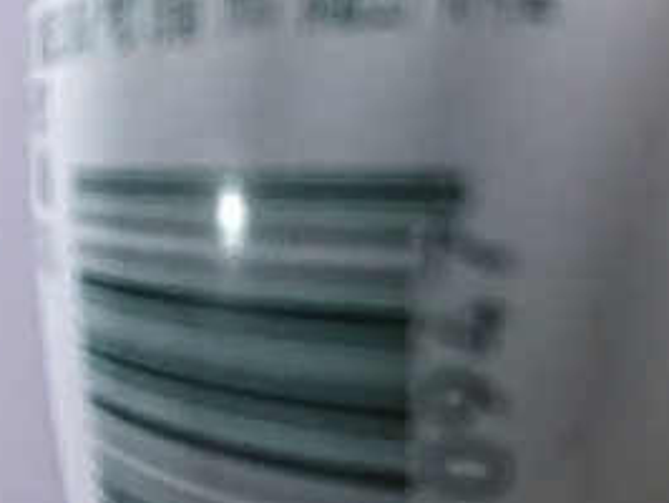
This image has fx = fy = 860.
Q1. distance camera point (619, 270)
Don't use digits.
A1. two inches

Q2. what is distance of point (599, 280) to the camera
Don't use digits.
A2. two inches

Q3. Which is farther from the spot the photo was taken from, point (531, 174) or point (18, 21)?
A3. point (18, 21)

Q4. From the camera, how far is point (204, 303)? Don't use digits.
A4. two inches

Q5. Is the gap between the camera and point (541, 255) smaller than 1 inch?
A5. nope

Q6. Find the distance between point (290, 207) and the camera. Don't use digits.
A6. two inches

